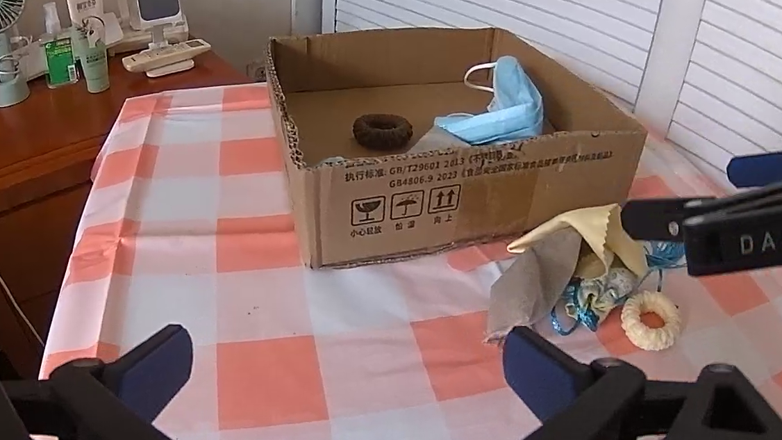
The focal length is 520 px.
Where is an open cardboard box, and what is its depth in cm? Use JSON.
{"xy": [466, 194], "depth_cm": 31.0}
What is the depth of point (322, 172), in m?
0.27
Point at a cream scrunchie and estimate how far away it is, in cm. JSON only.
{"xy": [651, 320], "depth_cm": 28.5}
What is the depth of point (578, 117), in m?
0.40
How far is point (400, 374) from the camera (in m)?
0.26
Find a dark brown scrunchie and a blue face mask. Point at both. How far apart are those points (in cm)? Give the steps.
Dark brown scrunchie: at (383, 132), depth: about 39.1 cm
Blue face mask: at (501, 111), depth: about 37.1 cm
Offset in the image plane: about 8.9 cm
Depth offset = 39.1 - 37.1 = 2.0 cm
Straight-line distance = sqrt(offset in the image plane^2 + depth offset^2) = sqrt(8.9^2 + 2.0^2) = 9.1 cm
